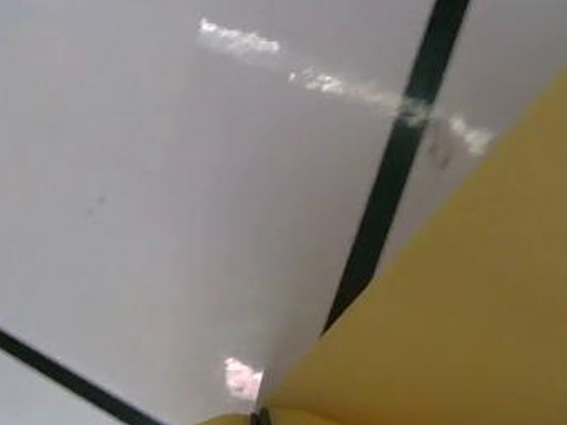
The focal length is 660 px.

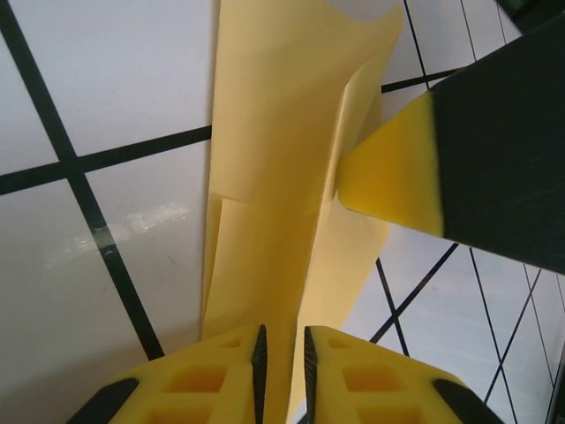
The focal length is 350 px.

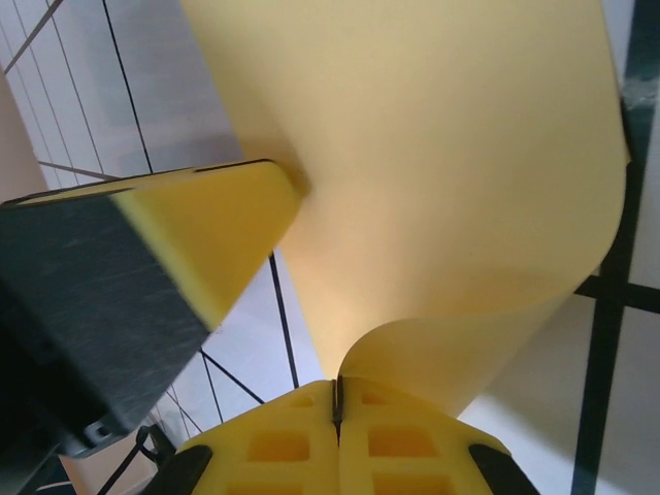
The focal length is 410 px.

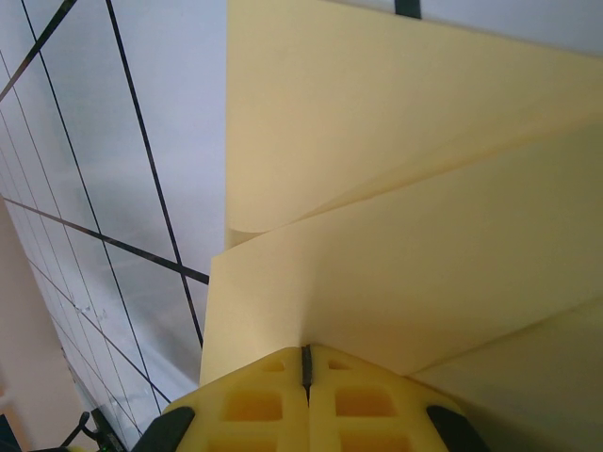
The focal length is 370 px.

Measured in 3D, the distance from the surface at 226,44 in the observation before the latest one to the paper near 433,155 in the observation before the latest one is 3.0 inches.
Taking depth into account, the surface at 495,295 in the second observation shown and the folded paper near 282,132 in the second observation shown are 8.5 inches apart.
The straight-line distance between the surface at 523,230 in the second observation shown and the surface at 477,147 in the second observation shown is 0.8 inches.
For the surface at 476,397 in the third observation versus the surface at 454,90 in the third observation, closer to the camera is the surface at 454,90 in the third observation.
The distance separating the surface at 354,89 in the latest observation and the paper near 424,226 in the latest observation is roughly 1.0 inches.
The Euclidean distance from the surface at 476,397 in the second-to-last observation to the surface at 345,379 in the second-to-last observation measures 1.2 inches.
